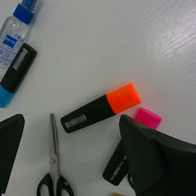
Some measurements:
Any idea how wide the orange-and-black marker near 100,107 is? Around 26 millimeters
Okay, and how long is the orange-and-black marker near 100,107? Around 103 millimeters
What's the distance from my viewpoint to the orange-and-black marker near 100,107? Around 188 millimeters
